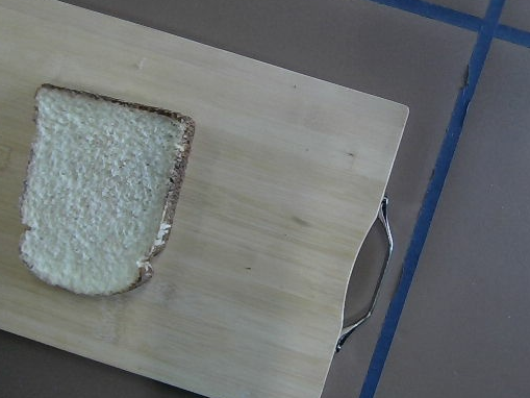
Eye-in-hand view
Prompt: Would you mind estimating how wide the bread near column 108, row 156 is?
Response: 10.1 centimetres

